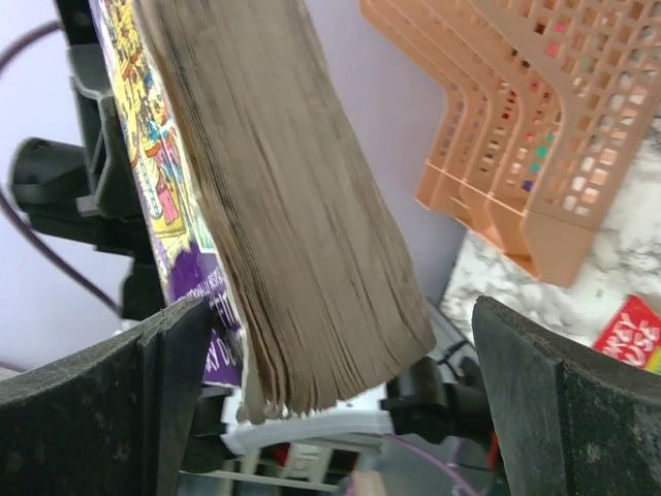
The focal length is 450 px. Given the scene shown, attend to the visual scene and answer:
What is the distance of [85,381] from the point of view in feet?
0.274

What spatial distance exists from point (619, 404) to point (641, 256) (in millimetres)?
411

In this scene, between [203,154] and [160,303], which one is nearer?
[203,154]

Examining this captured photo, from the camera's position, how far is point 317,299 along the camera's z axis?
0.113m

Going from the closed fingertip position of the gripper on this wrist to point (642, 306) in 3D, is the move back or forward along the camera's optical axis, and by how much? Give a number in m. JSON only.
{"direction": "forward", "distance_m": 0.204}

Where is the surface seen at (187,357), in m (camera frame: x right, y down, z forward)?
(-0.040, 0.031, 0.130)

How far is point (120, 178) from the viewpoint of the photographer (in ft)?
0.723

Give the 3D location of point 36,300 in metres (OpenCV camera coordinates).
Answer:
(-0.460, 0.082, 0.725)

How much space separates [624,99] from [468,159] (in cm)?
23.7

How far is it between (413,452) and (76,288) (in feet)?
1.970

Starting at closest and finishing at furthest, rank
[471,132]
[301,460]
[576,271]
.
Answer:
[576,271] → [471,132] → [301,460]

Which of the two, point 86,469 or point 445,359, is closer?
point 86,469

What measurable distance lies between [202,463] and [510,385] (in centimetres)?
50.6

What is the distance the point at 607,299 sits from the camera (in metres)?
0.420

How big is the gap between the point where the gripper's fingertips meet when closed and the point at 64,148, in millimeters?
276

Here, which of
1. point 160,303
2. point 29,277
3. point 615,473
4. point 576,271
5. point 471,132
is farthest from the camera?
point 29,277

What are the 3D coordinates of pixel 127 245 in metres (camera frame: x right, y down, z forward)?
(-0.154, -0.002, 0.350)

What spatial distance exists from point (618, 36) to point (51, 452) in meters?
0.493

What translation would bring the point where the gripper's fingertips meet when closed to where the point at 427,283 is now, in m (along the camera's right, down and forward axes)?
(0.173, 0.045, 0.659)

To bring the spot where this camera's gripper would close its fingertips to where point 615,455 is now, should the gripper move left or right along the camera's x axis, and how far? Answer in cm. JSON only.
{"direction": "right", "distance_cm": 3.9}

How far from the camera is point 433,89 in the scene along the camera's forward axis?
0.718 metres

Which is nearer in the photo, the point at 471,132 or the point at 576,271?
the point at 576,271

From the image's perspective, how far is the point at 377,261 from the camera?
0.116 meters

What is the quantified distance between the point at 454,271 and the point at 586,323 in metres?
0.307

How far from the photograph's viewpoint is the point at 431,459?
2.165 ft

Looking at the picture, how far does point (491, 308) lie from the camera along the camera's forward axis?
0.127 m

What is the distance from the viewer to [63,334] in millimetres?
744
